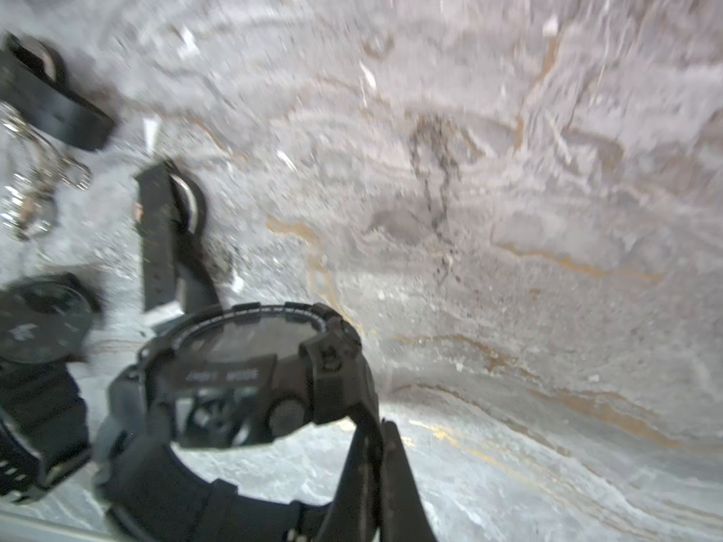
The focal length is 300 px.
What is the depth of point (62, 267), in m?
0.18
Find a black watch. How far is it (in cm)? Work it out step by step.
Pixel: (24, 407)
Edge pixels: (29, 278), (29, 501)
Size in the image = 501 - 278 = 223 px
Physical size ≈ 10.9 cm
Depth = focal length · physical size / size in the image = 300 · 10.9 / 223 = 14.7 cm
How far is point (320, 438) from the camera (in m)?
0.15
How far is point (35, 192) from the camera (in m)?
0.18
